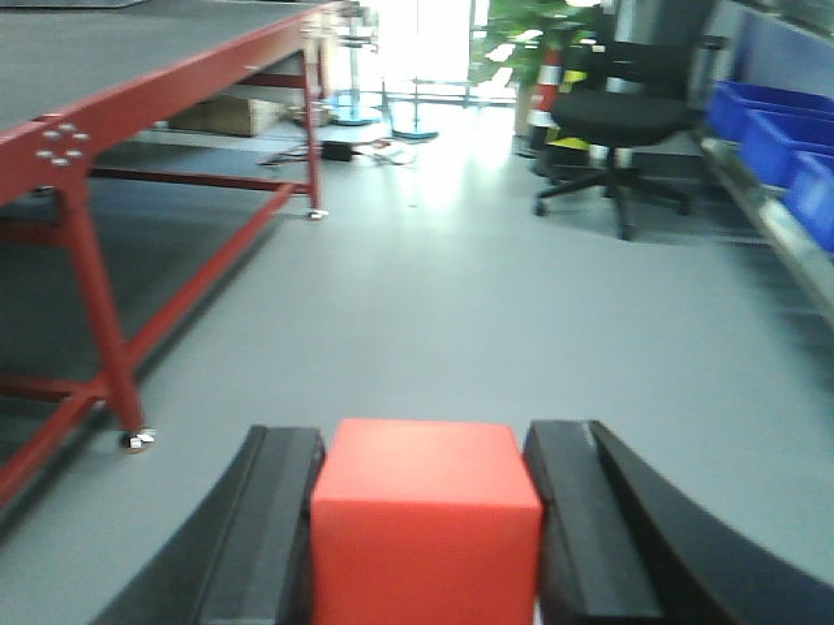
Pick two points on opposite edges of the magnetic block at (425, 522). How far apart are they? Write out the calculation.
Actual size ~ 3.2 cm
Edges: (312, 522), (540, 522)
Size in pixels = 540 - 312 = 228 px
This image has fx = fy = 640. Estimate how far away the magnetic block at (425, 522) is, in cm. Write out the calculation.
Depth = focal length * actual size / size in pixels = 640 * 3.2 / 228 = 9.0 cm
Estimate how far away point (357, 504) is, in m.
0.091
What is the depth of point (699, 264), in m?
2.275
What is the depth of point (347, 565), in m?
0.093
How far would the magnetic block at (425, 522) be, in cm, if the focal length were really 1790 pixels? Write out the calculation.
Depth = focal length * actual size / size in pixels = 1790 * 3.2 / 228 = 25.1 cm
